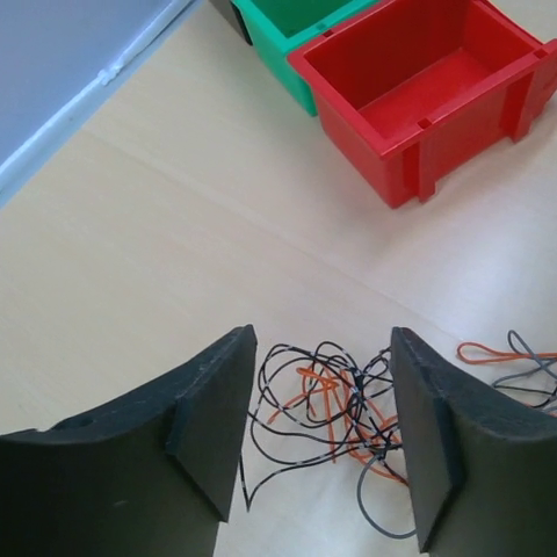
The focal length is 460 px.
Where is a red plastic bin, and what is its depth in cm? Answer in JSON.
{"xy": [420, 81], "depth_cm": 39.1}
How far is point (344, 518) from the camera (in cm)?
26.9
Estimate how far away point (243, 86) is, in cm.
42.9
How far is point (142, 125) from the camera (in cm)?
43.0
